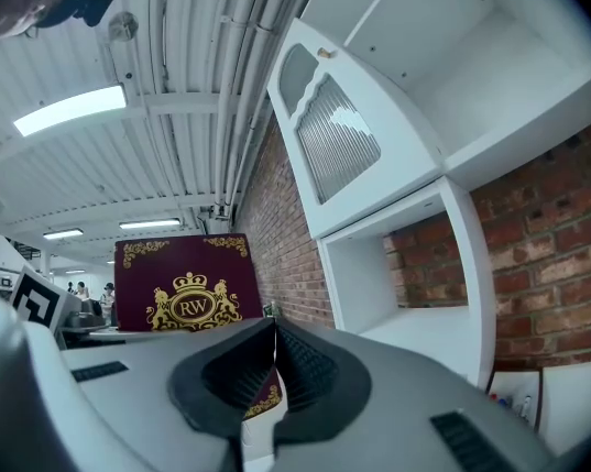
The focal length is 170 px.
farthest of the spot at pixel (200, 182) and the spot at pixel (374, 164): the spot at pixel (200, 182)
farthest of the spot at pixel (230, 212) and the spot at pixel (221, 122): the spot at pixel (230, 212)
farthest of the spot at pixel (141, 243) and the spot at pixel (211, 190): the spot at pixel (211, 190)
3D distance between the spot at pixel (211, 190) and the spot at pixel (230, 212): 0.53 m
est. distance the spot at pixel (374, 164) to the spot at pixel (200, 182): 2.89 m
